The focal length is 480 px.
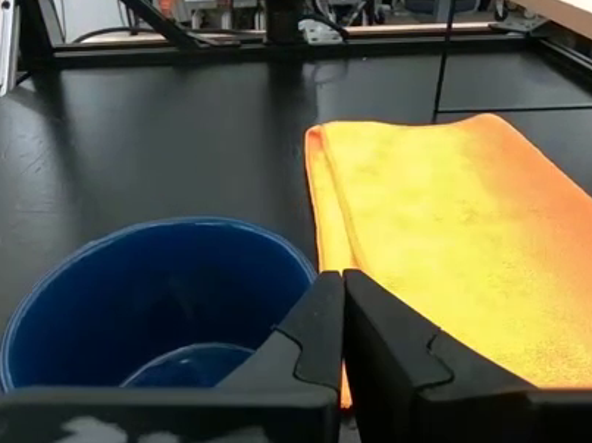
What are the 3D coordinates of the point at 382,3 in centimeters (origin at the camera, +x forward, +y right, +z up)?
(300.8, 56.2, 141.9)

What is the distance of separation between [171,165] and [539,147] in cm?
34.5

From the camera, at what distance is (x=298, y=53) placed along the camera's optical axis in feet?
2.247

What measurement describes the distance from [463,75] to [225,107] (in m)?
0.310

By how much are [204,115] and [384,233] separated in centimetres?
28.5

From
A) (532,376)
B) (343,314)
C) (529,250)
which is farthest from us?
(529,250)

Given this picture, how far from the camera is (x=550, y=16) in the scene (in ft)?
0.954

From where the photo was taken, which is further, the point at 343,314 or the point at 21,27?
the point at 21,27

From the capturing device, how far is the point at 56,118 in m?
0.535

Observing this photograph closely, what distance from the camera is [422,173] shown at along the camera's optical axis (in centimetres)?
39.2

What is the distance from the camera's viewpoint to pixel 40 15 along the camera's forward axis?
660 millimetres

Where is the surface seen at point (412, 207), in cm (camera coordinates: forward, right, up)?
(35.4, 8.7, 1.1)

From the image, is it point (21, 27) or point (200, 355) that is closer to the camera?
point (200, 355)

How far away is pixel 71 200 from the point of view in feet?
1.281

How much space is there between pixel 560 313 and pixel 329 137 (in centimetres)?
24.5

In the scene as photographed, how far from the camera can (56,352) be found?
0.184 metres

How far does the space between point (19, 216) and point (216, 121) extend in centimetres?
22.0

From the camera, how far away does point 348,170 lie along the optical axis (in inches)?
15.50

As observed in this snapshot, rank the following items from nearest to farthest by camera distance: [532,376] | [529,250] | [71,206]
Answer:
1. [532,376]
2. [529,250]
3. [71,206]

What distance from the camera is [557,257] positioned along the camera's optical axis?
0.303 m

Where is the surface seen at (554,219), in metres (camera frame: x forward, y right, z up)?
(0.335, 0.184, 0.002)

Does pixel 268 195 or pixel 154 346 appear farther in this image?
pixel 268 195

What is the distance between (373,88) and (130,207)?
1.108 ft
